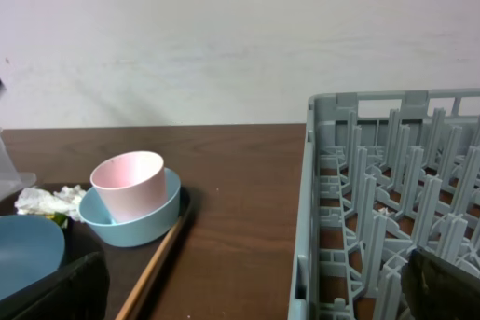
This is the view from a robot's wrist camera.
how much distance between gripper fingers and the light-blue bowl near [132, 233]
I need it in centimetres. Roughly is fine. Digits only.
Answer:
26
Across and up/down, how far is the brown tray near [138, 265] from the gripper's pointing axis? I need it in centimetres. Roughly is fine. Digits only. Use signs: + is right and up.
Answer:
[-12, -16]
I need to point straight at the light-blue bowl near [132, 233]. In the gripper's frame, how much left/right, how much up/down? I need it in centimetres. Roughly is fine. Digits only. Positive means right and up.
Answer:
[-13, -13]
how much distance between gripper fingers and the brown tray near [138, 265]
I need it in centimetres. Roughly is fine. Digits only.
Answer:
26
